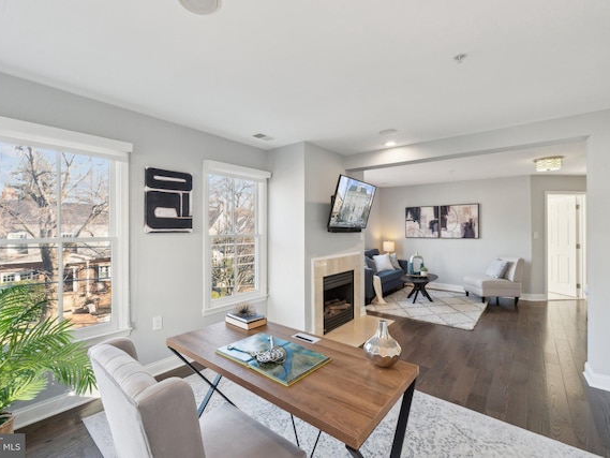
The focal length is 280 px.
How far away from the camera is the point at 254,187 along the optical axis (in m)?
3.64

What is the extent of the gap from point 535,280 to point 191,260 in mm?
6281

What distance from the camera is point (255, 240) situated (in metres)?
3.64

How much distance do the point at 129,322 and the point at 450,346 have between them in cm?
345

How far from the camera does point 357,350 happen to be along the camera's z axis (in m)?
1.52

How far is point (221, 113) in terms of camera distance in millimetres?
2556

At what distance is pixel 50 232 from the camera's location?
2.07m

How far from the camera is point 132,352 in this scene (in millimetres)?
1165

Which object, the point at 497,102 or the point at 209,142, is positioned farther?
the point at 209,142

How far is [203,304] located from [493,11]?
3.13 meters

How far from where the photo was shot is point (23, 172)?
1.96 meters

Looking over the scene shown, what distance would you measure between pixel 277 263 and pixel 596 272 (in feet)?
10.1

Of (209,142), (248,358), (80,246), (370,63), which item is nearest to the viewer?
(248,358)

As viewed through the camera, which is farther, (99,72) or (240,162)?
(240,162)

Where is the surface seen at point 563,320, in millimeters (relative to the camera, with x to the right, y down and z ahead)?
(3922, 1387, 4494)

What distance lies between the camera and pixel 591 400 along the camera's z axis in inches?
93.7

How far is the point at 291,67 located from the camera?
1.84 meters

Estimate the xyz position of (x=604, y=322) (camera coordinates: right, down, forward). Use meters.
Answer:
(2.60, 0.81, 2.58)

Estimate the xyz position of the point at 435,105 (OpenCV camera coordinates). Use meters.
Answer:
(1.10, -1.05, 2.46)

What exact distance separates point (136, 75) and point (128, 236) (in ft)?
4.24

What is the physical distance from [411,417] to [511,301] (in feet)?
15.3

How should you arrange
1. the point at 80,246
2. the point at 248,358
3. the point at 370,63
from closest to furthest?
1. the point at 248,358
2. the point at 370,63
3. the point at 80,246

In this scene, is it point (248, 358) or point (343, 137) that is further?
point (343, 137)
